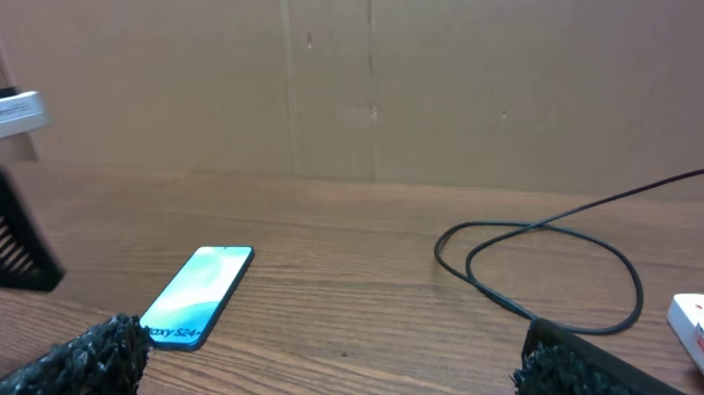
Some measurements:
(1) Would you say the surface at x=277, y=177 is behind the surface at x=692, y=16, depth-wise, from the camera's view? (yes/no)
Solution: Yes
(2) Which sits further from the lens, the surface at x=433, y=49 or the surface at x=110, y=345?
Solution: The surface at x=433, y=49
(3) the surface at x=91, y=88 further than 30 cm from cam
(yes/no)
Solution: Yes
(4) What's the depth to the surface at x=109, y=271?
Solution: About 45.6 cm
(5) How far away from the viewer does the surface at x=95, y=148 sit?
Solution: About 81.9 cm
(6) Find the distance between the surface at x=91, y=88 and the surface at x=433, y=49.
Solution: About 67.5 cm
(7) Checking: how far is the surface at x=277, y=177 from the surface at x=109, y=271?
Solution: About 31.6 cm
